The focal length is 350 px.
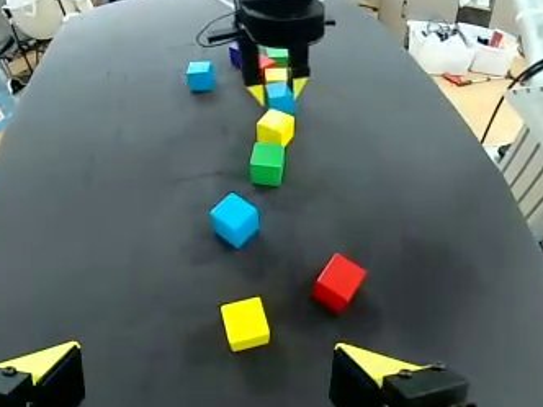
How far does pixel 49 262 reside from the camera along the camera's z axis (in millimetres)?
294

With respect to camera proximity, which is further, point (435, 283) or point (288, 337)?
point (435, 283)

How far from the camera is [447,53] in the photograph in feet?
5.804

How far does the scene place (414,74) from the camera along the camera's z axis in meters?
0.481

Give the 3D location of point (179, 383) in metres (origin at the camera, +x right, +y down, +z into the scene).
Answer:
(-0.067, 0.140, 0.235)

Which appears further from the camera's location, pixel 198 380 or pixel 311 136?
pixel 311 136

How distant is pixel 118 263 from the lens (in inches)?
11.66

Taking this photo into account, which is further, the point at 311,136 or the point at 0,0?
the point at 0,0

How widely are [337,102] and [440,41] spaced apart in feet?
6.021

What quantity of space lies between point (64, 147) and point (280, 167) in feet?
0.953

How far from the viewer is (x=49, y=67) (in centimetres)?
54.0

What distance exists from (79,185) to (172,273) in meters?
0.170

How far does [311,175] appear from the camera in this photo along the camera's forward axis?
359 millimetres

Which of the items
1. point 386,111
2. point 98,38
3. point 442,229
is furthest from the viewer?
point 98,38

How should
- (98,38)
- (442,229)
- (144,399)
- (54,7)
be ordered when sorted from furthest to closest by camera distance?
(54,7) > (98,38) > (442,229) > (144,399)

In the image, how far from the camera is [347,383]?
0.103m

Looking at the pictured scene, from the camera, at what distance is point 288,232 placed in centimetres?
31.8

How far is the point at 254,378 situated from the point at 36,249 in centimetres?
26.0

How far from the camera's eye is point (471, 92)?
5.871ft

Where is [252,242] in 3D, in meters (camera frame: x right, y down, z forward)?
(-0.017, 0.036, 0.312)

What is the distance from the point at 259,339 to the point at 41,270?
0.758 feet

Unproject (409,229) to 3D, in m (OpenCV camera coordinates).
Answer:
(0.137, 0.024, 0.320)

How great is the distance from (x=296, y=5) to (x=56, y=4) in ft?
6.241
